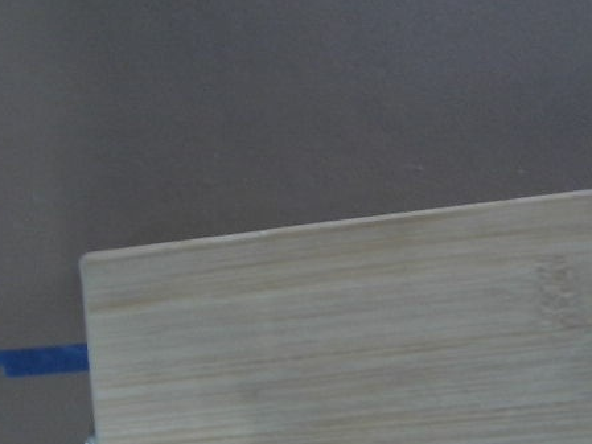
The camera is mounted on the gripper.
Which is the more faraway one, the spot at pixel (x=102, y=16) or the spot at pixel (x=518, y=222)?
The spot at pixel (x=102, y=16)
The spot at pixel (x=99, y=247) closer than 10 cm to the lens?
No
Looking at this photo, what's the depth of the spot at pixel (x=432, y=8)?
21.9 cm
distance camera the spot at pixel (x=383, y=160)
21.8 cm
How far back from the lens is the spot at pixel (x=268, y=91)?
22.7 cm
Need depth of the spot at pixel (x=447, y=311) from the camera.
19.8 cm
